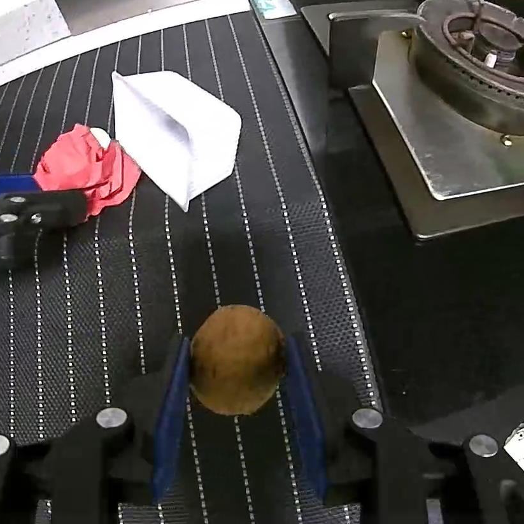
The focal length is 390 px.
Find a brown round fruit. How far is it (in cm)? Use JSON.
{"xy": [236, 369], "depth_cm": 11.2}
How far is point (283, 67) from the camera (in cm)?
25.5
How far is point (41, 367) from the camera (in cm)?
18.5
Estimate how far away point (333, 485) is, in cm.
6.1
